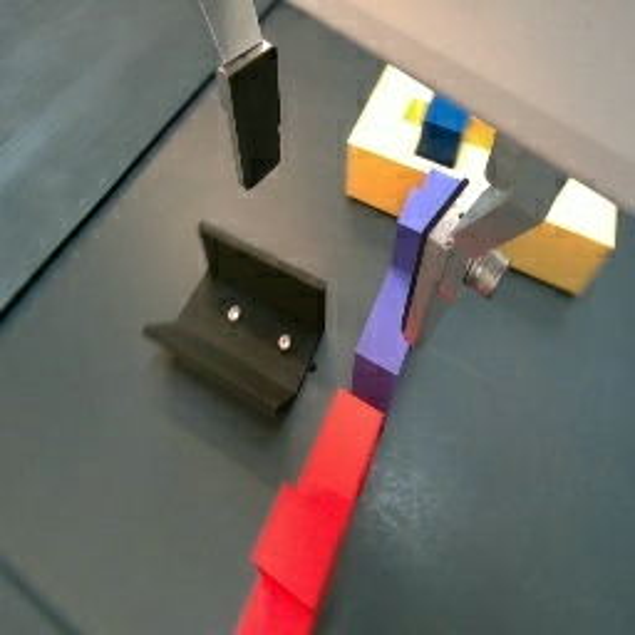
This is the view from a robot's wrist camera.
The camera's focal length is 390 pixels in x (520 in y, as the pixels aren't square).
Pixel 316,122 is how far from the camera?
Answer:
46.8 cm
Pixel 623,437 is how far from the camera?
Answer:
29.4 cm
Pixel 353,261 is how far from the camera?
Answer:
37.4 cm
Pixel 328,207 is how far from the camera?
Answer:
40.6 cm
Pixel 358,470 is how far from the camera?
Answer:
22.1 cm
